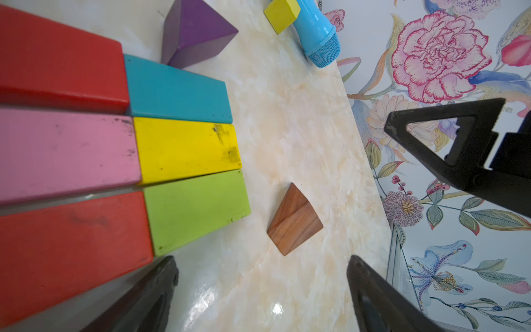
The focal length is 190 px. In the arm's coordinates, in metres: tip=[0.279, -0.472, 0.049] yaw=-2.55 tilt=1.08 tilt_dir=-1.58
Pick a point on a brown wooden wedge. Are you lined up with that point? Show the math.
Brown wooden wedge: at (294, 220)
Going straight down, the gripper lands at: (221, 260)
Gap right in the picture ≈ 0.056 m
Gap up in the picture ≈ 0.025 m
Picture right, in the arm's axes = (cos(yaw), sin(yaw)) = (cos(-2.55), sin(-2.55)) = (-0.830, -0.558)
Picture up, in the arm's axes = (-sin(yaw), cos(yaw)) = (0.558, -0.830)
Move = gap right · picture right + gap up · picture up = 0.056 · (-0.830, -0.558) + 0.025 · (0.558, -0.830) = (-0.033, -0.052) m
Target = tip + move = (0.279, -0.472) + (-0.033, -0.052) = (0.246, -0.524) m
Distance to move = √((-0.033)² + (-0.052)²) = 0.062 m
Lined up (within 0.02 m)? 0.062 ≥ 0.02, so no
